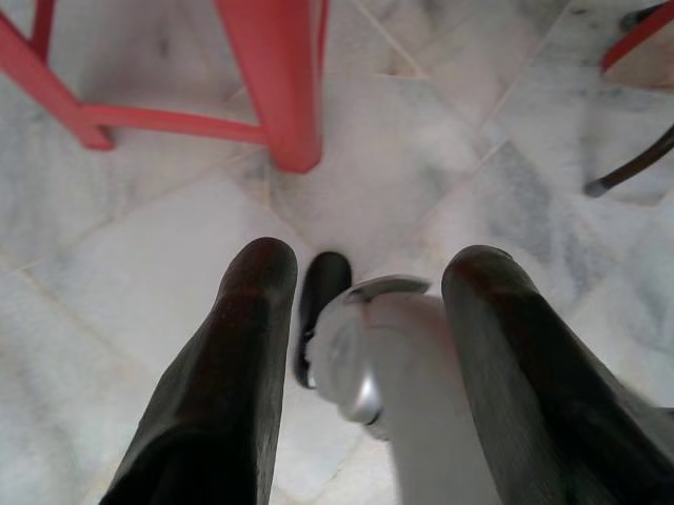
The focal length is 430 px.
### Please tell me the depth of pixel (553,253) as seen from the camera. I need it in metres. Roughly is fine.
0.68m

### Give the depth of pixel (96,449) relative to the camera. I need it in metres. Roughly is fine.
0.61m

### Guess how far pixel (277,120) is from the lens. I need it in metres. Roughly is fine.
0.44m

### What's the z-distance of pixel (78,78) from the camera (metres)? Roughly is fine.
0.61m

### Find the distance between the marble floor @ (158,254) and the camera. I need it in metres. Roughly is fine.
0.62m

